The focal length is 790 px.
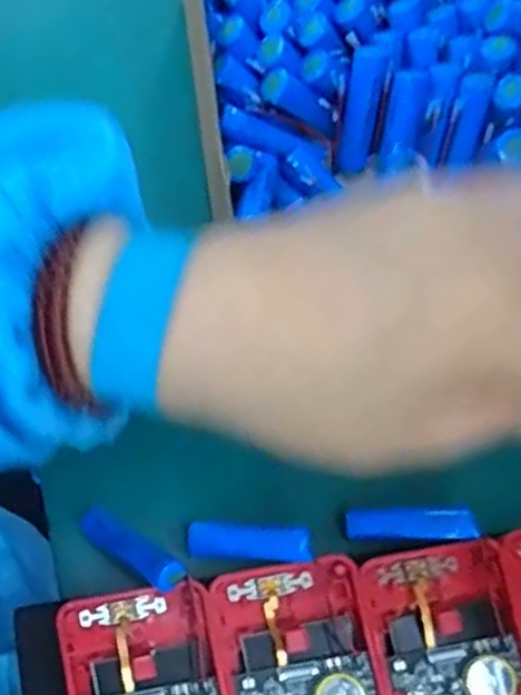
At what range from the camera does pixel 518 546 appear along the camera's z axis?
342 mm

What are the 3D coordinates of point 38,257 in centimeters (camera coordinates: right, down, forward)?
(-6.4, -2.5, 22.9)

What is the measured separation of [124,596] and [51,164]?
169 millimetres

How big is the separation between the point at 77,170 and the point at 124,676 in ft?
0.627

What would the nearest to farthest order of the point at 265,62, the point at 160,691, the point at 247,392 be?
the point at 247,392
the point at 160,691
the point at 265,62

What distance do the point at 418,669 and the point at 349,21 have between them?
0.921ft

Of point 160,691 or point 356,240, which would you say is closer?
point 356,240

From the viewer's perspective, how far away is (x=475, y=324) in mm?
227

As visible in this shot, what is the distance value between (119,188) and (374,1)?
199 millimetres

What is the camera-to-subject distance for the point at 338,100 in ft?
1.258

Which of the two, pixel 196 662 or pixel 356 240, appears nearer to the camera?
pixel 356 240

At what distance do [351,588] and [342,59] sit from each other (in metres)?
0.228

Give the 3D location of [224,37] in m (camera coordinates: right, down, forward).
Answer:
(-0.019, -0.131, 0.378)

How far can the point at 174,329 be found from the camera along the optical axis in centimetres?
22.9

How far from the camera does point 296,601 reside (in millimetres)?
321

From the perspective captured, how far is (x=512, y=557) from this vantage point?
1.114 ft

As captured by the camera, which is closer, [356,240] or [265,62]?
[356,240]

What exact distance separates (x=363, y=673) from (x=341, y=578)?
0.127 feet

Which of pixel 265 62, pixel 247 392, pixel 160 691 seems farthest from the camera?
pixel 265 62

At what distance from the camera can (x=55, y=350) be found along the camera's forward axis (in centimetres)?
23.1

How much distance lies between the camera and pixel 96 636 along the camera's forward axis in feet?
0.986

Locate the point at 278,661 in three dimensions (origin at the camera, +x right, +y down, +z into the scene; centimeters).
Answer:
(0.8, 12.7, 30.9)

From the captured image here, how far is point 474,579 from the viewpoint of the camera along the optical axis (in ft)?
1.102
